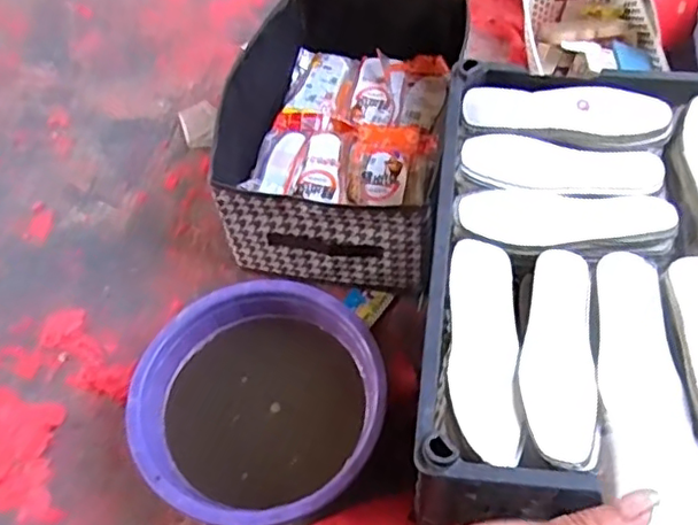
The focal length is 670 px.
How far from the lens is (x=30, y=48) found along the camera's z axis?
1309mm

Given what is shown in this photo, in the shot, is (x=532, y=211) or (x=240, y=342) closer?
(x=532, y=211)

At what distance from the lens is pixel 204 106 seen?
3.872 feet

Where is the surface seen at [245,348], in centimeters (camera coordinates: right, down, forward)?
(-13.2, 11.0, 85.8)

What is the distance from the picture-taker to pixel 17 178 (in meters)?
1.135

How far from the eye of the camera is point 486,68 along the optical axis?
78.4 cm

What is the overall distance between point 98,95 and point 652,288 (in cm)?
99.3

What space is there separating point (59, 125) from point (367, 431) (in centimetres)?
80.4

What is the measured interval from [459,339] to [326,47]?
692mm

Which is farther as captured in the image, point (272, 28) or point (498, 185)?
point (272, 28)

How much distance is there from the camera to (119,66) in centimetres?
125.5

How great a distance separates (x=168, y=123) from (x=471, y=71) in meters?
0.604

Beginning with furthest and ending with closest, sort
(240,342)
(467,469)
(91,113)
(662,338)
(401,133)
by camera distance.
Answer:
1. (91,113)
2. (401,133)
3. (240,342)
4. (662,338)
5. (467,469)

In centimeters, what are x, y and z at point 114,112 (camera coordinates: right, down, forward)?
(-40.9, -26.2, 120.4)

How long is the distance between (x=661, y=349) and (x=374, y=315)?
40.6 centimetres

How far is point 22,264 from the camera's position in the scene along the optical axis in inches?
40.72

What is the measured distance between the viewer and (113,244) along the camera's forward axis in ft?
3.456

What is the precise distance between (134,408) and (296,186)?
15.15 inches

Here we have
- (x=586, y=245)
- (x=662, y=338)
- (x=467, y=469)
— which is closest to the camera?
(x=467, y=469)

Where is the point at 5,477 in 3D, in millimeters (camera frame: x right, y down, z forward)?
(-433, 271, 859)

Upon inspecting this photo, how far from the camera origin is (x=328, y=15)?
1110 mm

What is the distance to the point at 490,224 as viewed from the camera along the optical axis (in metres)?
0.701
